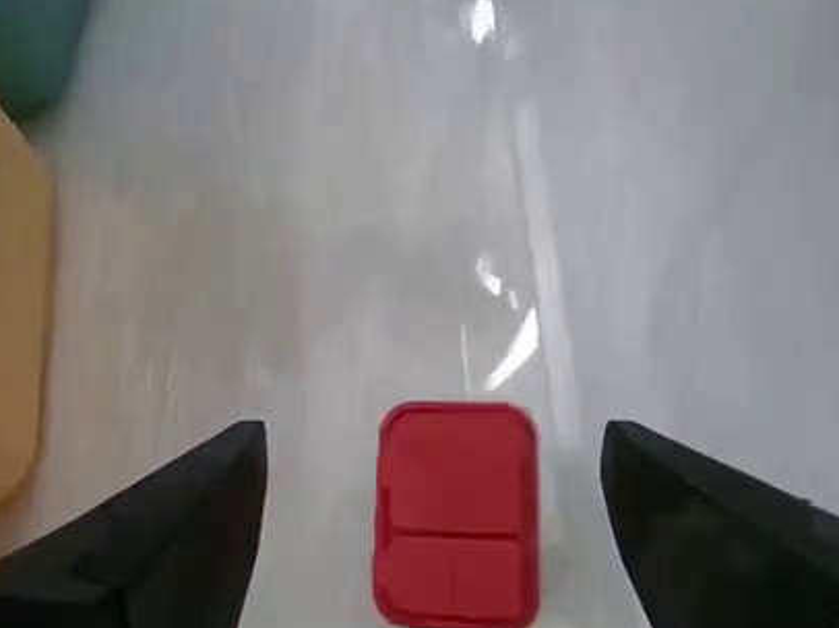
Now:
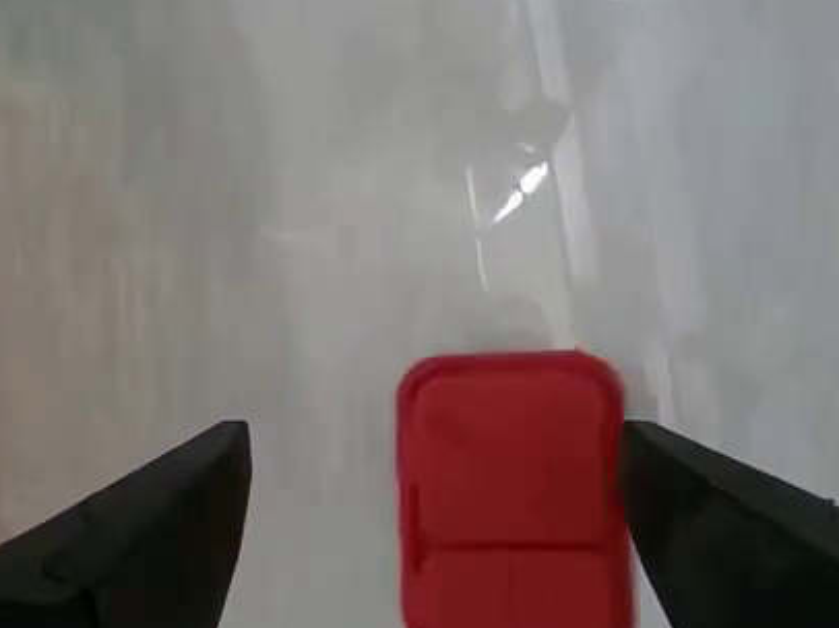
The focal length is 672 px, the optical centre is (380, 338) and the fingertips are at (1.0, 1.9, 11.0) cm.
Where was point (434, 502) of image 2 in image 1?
[401, 500]
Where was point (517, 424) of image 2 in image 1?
[462, 446]
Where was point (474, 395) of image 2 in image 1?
[434, 424]
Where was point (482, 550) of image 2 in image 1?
[434, 537]
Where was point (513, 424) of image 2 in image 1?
[460, 446]
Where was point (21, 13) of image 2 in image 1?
[124, 154]
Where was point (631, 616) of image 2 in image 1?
[536, 592]
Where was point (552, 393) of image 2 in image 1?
[490, 431]
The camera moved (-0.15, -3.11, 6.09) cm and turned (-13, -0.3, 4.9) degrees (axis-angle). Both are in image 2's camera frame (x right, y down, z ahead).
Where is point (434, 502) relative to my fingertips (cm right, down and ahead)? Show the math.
Same point in image 1: (401, 500)
Lens distortion: small
With the camera's turn undone = (401, 500) rotated by (13, 0.3, -4.9) degrees = (411, 342)
Disparity in y = 342 − 502 = -160 px
Pixels from centre = 342 − 338 = 4 px
Depth = (focal length × move down − pixels from centre × move ahead) / disparity = (672 × (-3.11) − 4 × 6.09) / (-160) = (-2089.92 − 24.36) / (-160) = -2114.28 / (-160) = 13.2 cm
Right of the camera = (x − centre x) × depth / focal length = (434 − 380) × 13.2 / 672 = 1.1 cm
Down from the camera = (y − centre y) × depth / focal length = (502 − 338) × 13.2 / 672 = 3.2 cm
From the fingertips = (right, down, depth) − fingertips = (1.1, 3.2, 13.2) − (1.0, 1.9, 11.0) = (0.1, 1.3, 2.2) cm
Between the fingers? no
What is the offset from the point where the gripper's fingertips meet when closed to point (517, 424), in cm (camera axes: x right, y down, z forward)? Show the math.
Same point in image 1: (462, 446)
Lens distortion: small
With the camera's turn undone = (462, 446) rotated by (13, 0.3, -4.9) degrees = (467, 285)
Disparity in y = 285 − 424 = -139 px
Pixels from centre = 285 − 338 = -53 px
Depth = (focal length × move down − pixels from centre × move ahead) / disparity = (672 × (-3.11) − (-53) × 6.09) / (-139) = (-2089.92 − (-322.77)) / (-139) = -1767.15 / (-139) = 12.7 cm
Right of the camera = (x − centre x) × depth / focal length = (517 − 380) × 12.7 / 672 = 2.6 cm
Down from the camera = (y − centre y) × depth / focal length = (424 − 338) × 12.7 / 672 = 1.6 cm
From the fingertips = (right, down, depth) − fingertips = (2.6, 1.6, 12.7) − (1.0, 1.9, 11.0) = (1.6, -0.3, 1.7) cm
Between the fingers? no
